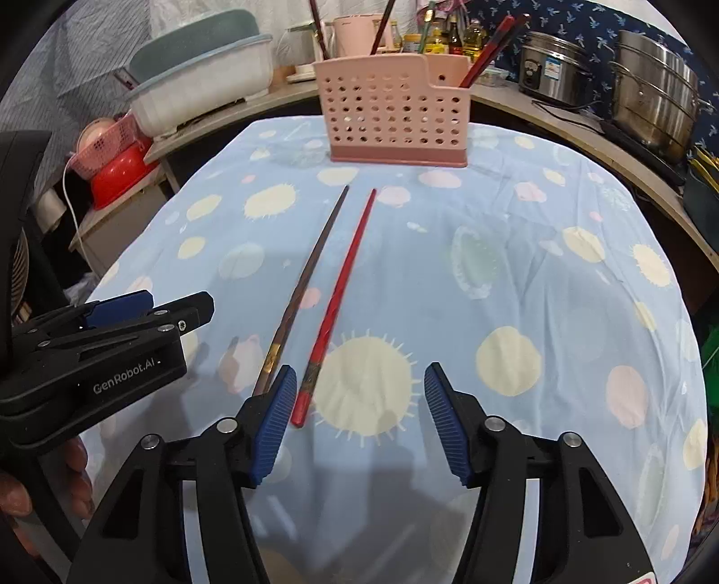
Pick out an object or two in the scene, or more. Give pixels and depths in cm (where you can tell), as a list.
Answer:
- pink kettle (354, 32)
- red basin (119, 175)
- white dish tub (202, 85)
- red chopstick (342, 287): 20.2 cm
- blue spotted tablecloth (516, 279): 18.9 cm
- pink utensil holder (396, 117): 27.4 cm

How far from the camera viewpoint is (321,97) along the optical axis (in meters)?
0.28

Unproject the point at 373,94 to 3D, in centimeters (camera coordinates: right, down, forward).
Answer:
(1.4, -23.9, 25.5)

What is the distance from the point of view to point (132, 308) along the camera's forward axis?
0.14m

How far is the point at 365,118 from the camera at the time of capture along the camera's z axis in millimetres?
286

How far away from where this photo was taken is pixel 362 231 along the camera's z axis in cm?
24.1

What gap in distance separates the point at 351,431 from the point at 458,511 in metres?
0.07

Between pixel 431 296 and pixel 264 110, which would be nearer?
pixel 431 296

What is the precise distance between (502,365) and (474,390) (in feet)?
0.08

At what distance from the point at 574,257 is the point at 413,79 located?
24.6cm

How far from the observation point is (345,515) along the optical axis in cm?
11.1

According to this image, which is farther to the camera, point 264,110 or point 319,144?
point 264,110

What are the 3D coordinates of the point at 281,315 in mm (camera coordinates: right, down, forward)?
(-57, 10, 194)

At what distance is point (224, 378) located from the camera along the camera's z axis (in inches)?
6.50

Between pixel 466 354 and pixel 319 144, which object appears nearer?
pixel 466 354

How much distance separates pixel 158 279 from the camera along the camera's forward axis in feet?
0.77

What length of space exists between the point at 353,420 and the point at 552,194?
32.2 centimetres

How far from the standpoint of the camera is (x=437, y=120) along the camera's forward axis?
268mm
